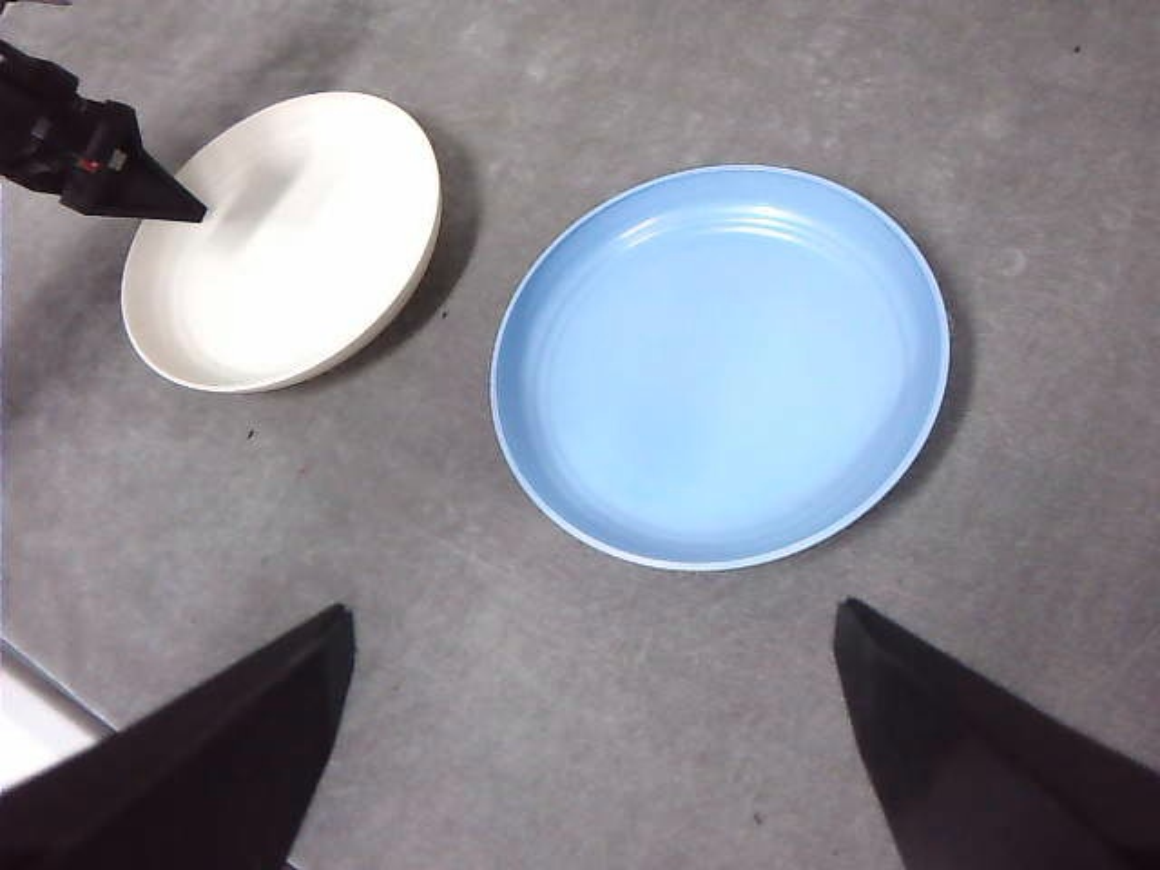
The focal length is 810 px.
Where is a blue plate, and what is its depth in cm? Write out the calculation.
Pixel: (720, 365)
Edge pixels: (492, 367), (950, 367)
Apparent span = 950 − 492 = 458 px
True span ≈ 19.9 cm
Depth = focal length × true span ÷ apparent span = 810 × 19.9 ÷ 458 = 35.2 cm
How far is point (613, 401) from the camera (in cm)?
38.4
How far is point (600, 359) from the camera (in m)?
0.394
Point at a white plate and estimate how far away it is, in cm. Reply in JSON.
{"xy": [283, 234], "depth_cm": 48.9}
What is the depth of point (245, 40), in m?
0.586
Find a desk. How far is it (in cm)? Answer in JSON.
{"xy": [542, 727], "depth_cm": 33.8}
